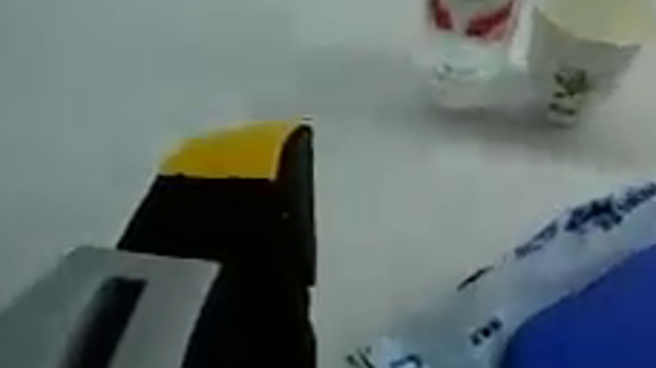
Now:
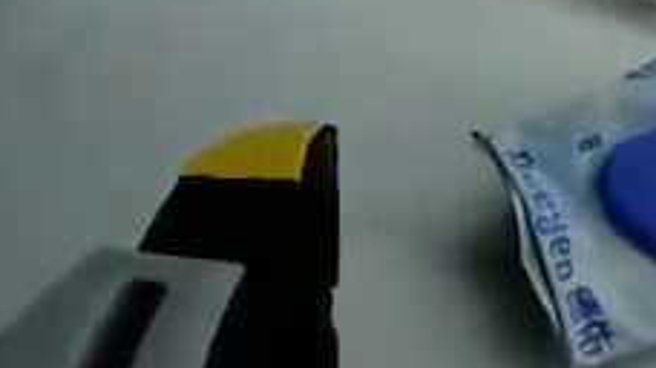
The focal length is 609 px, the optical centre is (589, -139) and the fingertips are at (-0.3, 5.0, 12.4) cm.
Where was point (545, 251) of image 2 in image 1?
out of view
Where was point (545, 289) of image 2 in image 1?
out of view
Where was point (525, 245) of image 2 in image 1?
out of view
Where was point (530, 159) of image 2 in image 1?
[420, 362]
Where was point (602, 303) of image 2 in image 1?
out of view
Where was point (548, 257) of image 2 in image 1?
out of view
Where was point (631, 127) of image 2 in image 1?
[532, 305]
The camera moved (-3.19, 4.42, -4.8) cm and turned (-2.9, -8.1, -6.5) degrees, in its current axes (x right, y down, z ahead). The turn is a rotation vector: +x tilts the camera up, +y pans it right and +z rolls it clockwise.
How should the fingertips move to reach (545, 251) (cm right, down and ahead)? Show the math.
Same point in image 1: out of view, so can't triangulate
Depth by eye ≈ 18.3 cm
Right of the camera ≈ -1.6 cm
Down from the camera ≈ 13.8 cm
From the fingertips = (right, down, depth) - fingertips = (-1.6, 13.8, 18.3) - (-0.3, 5.0, 12.4) = (-1.3, 8.8, 5.9) cm
Between the fingers? no
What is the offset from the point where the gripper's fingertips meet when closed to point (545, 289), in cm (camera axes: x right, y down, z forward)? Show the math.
Same point in image 1: out of view, so can't triangulate
Depth by eye ≈ 17.5 cm
Right of the camera ≈ -1.6 cm
Down from the camera ≈ 15.0 cm
From the fingertips = (right, down, depth) - fingertips = (-1.6, 15.0, 17.5) - (-0.3, 5.0, 12.4) = (-1.3, 10.0, 5.1) cm
Between the fingers? no
